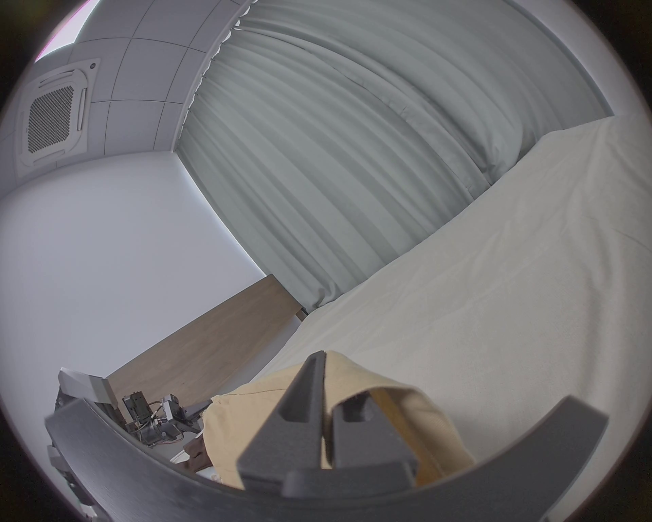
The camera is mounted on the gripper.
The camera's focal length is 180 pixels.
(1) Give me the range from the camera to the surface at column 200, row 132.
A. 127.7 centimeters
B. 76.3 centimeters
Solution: A.
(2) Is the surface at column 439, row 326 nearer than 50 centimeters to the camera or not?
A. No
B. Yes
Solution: B.
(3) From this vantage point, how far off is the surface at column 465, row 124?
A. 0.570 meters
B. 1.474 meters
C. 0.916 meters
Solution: A.
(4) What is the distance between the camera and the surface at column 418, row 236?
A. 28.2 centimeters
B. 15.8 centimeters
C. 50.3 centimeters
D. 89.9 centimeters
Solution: D.
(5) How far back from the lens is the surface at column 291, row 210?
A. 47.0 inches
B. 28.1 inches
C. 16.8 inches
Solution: A.
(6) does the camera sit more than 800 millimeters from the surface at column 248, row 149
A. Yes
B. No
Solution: A.
